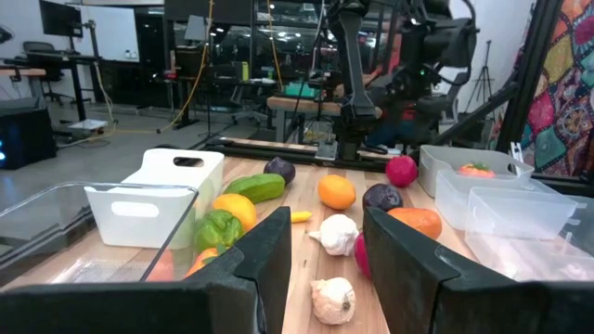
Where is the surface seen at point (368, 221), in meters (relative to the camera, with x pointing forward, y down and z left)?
(0.098, 0.016, -0.023)

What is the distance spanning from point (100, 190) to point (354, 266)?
334 mm

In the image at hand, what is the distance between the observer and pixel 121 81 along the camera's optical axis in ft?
14.475

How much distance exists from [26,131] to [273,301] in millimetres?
3907

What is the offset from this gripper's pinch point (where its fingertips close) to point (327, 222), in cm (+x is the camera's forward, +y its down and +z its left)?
(29.2, 4.9, -2.6)

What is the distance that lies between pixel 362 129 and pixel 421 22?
0.276 m

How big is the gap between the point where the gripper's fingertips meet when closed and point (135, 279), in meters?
0.325

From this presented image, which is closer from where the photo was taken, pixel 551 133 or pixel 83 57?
pixel 551 133

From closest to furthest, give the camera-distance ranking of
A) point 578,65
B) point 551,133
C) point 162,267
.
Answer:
point 162,267, point 578,65, point 551,133

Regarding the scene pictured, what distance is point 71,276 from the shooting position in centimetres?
34.3

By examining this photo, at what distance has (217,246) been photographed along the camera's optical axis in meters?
0.330

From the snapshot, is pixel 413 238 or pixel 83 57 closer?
pixel 413 238

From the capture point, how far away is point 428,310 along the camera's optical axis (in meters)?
0.063

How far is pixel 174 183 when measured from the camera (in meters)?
0.546

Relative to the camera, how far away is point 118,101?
4.526 metres

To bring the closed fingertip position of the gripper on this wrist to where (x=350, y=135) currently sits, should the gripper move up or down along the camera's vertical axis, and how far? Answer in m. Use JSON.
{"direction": "up", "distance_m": 0.106}

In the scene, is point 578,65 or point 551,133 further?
point 551,133

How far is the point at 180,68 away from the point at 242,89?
0.847 meters

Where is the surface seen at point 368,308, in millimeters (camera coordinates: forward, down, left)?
(324, 149, -75)

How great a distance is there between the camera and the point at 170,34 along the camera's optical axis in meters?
3.987

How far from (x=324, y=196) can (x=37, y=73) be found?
399.1 centimetres

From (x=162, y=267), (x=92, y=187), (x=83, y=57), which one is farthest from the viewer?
(x=83, y=57)

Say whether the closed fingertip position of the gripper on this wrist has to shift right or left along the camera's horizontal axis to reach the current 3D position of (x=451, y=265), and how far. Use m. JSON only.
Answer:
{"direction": "right", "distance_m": 0.022}

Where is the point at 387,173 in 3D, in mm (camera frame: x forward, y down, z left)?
(689, 5, -201)

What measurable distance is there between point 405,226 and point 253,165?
2.198 feet

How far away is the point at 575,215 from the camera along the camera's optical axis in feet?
1.607

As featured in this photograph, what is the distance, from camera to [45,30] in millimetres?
3106
